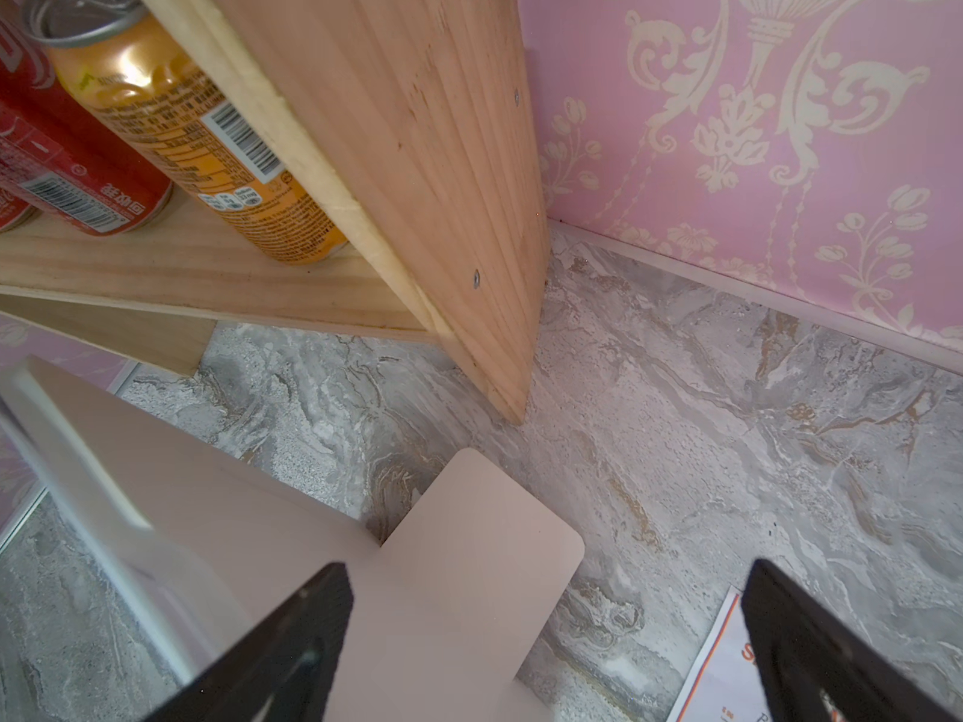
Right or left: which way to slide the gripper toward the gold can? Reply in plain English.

In the photo, the gold can is found to the left of the gripper.

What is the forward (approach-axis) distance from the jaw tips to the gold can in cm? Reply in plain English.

For the fingertips to be even with the gold can, the arm must advance 9.1 centimetres.

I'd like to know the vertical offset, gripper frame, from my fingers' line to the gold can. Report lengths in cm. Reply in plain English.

Looking through the wrist camera, the vertical separation between the gripper's forward line and the gold can is 10.5 centimetres up.

